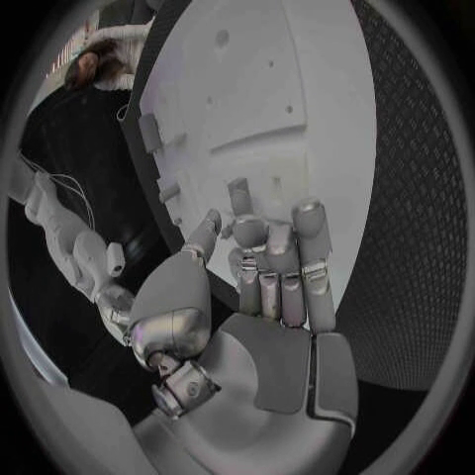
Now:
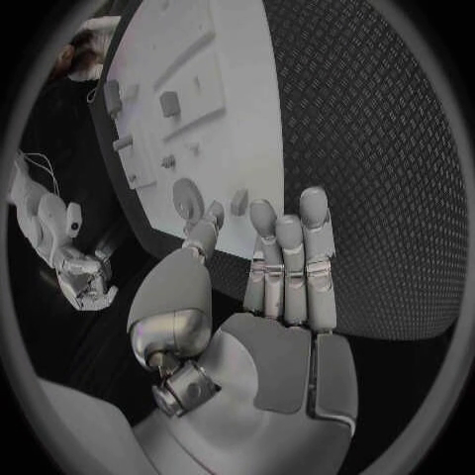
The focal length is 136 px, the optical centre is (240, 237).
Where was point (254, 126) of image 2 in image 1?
[333, 245]
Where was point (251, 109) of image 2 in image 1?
[334, 231]
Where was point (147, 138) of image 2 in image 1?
[198, 193]
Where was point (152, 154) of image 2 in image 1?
[204, 211]
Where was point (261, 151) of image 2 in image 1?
[333, 266]
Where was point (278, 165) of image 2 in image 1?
[344, 279]
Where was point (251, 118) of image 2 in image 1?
[332, 238]
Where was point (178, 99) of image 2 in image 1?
[248, 184]
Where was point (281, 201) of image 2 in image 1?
[338, 300]
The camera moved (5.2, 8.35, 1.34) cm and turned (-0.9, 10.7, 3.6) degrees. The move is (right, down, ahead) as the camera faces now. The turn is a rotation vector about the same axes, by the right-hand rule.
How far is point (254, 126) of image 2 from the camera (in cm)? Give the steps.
Match in image 1: (333, 245)
Lens distortion: too large to triangulate
Depth by eye ≈ 11.1 cm
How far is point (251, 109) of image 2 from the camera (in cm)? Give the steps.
Match in image 1: (334, 231)
Lens distortion: too large to triangulate
Depth by eye ≈ 10.3 cm
